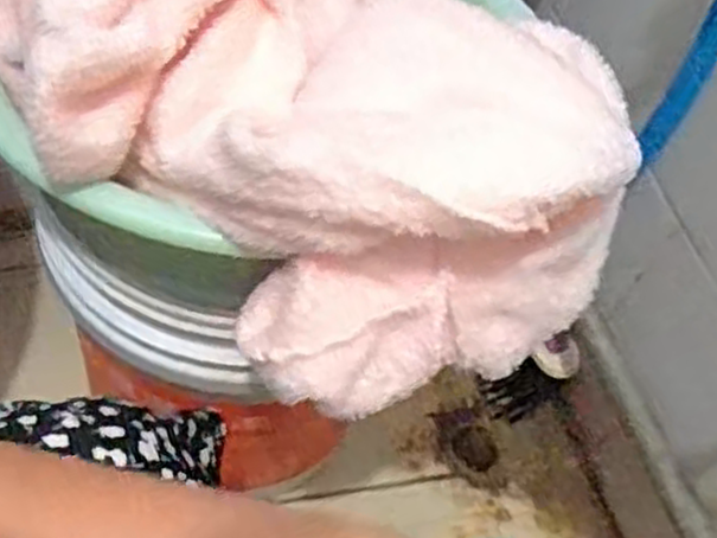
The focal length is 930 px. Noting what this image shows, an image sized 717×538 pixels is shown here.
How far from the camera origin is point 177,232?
44.8cm

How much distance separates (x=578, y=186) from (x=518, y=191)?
2.6 cm

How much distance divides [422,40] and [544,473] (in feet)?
2.03

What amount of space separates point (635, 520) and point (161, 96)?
2.217 ft

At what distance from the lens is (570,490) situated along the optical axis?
3.085ft

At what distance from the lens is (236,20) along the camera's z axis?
45.7 cm

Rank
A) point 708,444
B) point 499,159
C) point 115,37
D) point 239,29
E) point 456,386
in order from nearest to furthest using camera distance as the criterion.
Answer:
point 499,159 < point 115,37 < point 239,29 < point 708,444 < point 456,386

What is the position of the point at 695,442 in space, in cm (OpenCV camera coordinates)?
(24.1, 12.6, 73.4)

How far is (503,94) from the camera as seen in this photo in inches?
15.49

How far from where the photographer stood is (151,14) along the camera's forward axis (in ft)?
1.39

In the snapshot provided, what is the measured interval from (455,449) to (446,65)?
23.26 inches

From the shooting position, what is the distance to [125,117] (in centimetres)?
43.7

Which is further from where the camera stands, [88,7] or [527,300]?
[527,300]

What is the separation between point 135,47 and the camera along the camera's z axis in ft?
1.38

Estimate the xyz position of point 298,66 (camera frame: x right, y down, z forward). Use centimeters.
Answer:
(-3.0, -9.9, 45.1)

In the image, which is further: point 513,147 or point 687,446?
point 687,446

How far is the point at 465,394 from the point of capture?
38.14 inches

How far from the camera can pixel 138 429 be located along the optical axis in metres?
0.39

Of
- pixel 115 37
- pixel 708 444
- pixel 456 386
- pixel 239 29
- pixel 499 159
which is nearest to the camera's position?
pixel 499 159

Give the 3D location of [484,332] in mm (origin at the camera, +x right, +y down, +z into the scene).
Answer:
(56, 29, 447)

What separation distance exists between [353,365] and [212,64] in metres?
0.16

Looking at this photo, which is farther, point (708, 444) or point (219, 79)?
point (708, 444)

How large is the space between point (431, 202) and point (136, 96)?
0.16m
